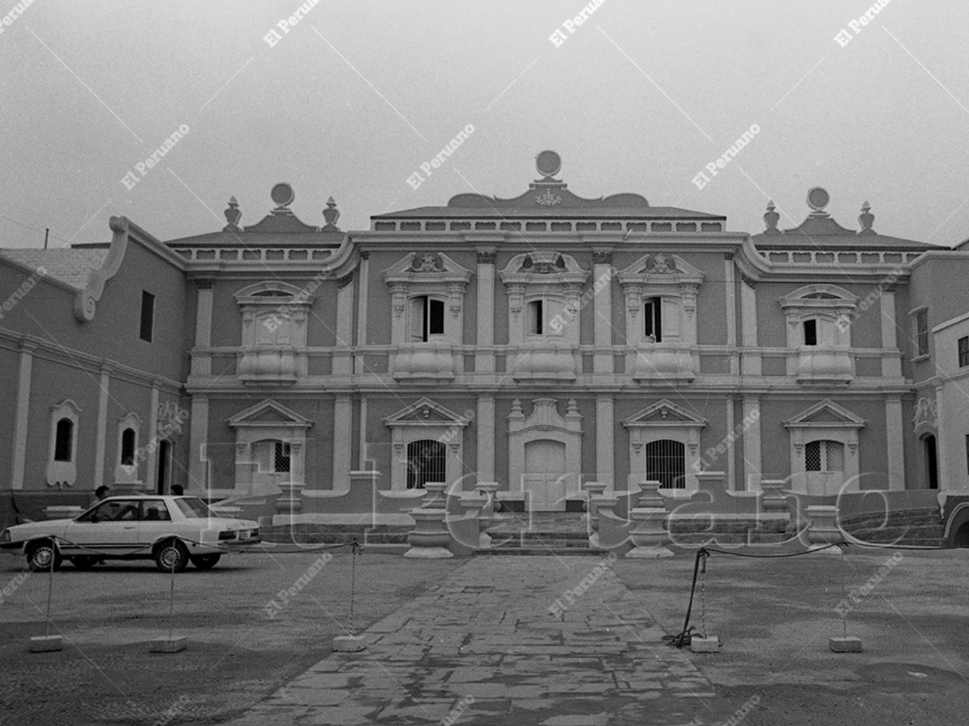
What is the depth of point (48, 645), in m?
8.41
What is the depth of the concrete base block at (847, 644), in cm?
857.8
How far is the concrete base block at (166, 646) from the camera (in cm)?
839.1
